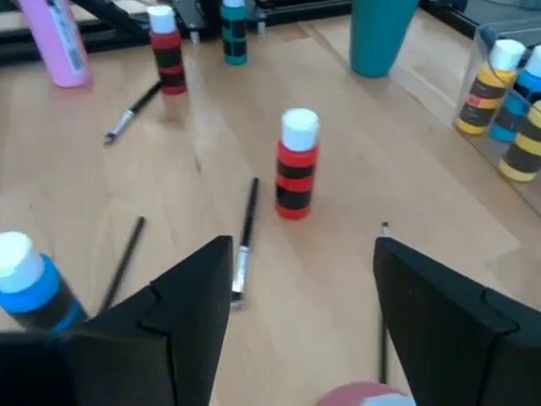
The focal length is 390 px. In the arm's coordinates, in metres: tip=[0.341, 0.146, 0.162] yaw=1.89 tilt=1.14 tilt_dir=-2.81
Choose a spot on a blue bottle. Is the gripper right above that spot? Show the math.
Blue bottle: pixel (19, 279)
Where the gripper would land: below the image
Gap right in the image ~ -0.147 m
Gap up in the image ~ 0.044 m
Image right, in the arm's axes = (cos(yaw), sin(yaw)) = (cos(1.89), sin(1.89)) = (-0.314, 0.949)
Image up, in the arm's axes = (-sin(yaw), cos(yaw)) = (-0.949, -0.314)
Move = gap right * image right + gap up * image up = -0.147 * (-0.314, 0.949) + 0.044 * (-0.949, -0.314) = (0.004, -0.153) m
Goal = tip + move = (0.341, 0.146) + (0.004, -0.153) = (0.345, -0.007) m
Distance to move = sqrt(0.004**2 + (-0.153)**2) = 0.153 m
Lined up (within 0.02 m)? 0.153 >= 0.02, so no
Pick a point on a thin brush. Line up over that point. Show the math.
Thin brush: pixel (244, 238)
Where the gripper would land: below the image
Gap right in the image ~ -0.037 m
Gap up in the image ~ 0.137 m
Image right, in the arm's axes = (cos(yaw), sin(yaw)) = (cos(1.89), sin(1.89)) = (-0.314, 0.949)
Image up, in the arm's axes = (-sin(yaw), cos(yaw)) = (-0.949, -0.314)
Move = gap right * image right + gap up * image up = -0.037 * (-0.314, 0.949) + 0.137 * (-0.949, -0.314) = (-0.118, -0.078) m
Goal = tip + move = (0.341, 0.146) + (-0.118, -0.078) = (0.223, 0.068) m
Distance to move = sqrt((-0.118)**2 + (-0.078)**2) = 0.141 m
Lined up before moving (within 0.02 m)? 0.141 >= 0.02, so no
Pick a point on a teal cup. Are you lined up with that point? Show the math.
Teal cup: pixel (384, 24)
Where the gripper would land: below the image
Gap right in the image ~ 0.122 m
Gap up in the image ~ 0.407 m
Image right, in the arm's axes = (cos(yaw), sin(yaw)) = (cos(1.89), sin(1.89)) = (-0.314, 0.949)
Image up, in the arm's axes = (-sin(yaw), cos(yaw)) = (-0.949, -0.314)
Move = gap right * image right + gap up * image up = 0.122 * (-0.314, 0.949) + 0.407 * (-0.949, -0.314) = (-0.425, -0.012) m
Goal = tip + move = (0.341, 0.146) + (-0.425, -0.012) = (-0.084, 0.134) m
Distance to move = sqrt((-0.425)**2 + (-0.012)**2) = 0.425 m
Lined up (within 0.02 m)? 0.425 >= 0.02, so no
